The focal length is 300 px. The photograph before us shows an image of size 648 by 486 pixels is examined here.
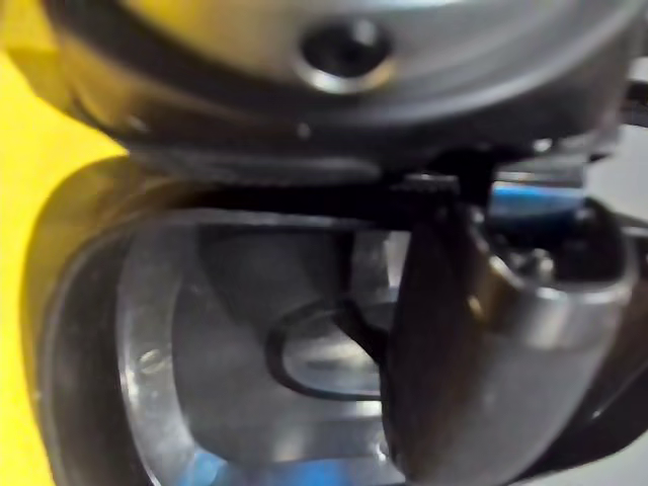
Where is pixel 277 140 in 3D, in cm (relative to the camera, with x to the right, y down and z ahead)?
(-1.0, -2.0, 5.0)

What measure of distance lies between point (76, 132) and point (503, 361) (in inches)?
3.82

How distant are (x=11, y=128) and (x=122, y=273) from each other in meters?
0.043

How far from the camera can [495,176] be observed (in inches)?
2.02

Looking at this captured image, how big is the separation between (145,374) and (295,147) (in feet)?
0.335

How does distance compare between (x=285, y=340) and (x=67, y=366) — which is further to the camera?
(x=285, y=340)

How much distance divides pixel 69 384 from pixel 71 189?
0.052 metres

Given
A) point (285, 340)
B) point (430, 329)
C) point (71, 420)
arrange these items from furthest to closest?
point (285, 340)
point (71, 420)
point (430, 329)

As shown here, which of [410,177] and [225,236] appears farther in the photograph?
[225,236]

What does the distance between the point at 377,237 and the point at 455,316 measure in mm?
55

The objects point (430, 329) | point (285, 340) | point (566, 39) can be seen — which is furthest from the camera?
point (285, 340)

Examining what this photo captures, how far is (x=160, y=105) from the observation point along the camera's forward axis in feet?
0.154

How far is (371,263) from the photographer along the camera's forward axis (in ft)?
0.346

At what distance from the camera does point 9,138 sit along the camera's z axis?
2.40 inches

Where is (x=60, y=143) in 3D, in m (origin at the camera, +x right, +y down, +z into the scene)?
(-0.061, -0.026, 0.066)

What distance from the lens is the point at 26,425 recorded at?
0.259 ft

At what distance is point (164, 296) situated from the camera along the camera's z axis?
0.331 ft

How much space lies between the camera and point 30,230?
0.067 m

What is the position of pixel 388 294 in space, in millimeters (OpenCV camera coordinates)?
(19, 13, 111)

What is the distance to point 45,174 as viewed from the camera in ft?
0.218

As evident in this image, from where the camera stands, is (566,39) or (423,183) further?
(423,183)

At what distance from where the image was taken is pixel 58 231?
0.224ft
